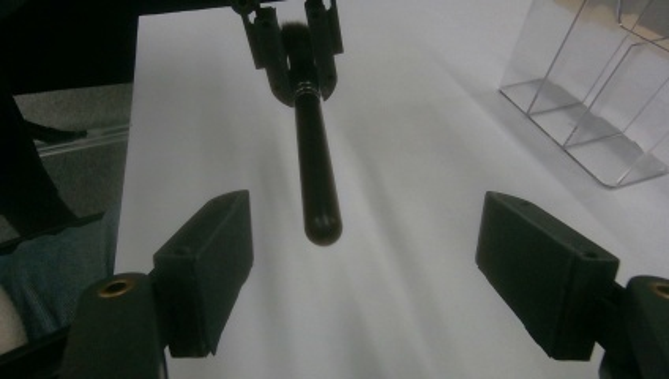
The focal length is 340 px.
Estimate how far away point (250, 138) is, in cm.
26.4
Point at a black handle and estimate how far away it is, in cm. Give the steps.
Pixel: (319, 201)
Endpoints: (300, 170), (330, 166)
Apparent size = √((330 - 300)² + (170 - 166)²) = 30 px
Actual size ≈ 1.0 cm
Depth = focal length · actual size / apparent size = 340 · 1.0 / 30 = 11.3 cm
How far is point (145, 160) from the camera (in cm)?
24.9
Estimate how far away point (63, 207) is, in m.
0.444
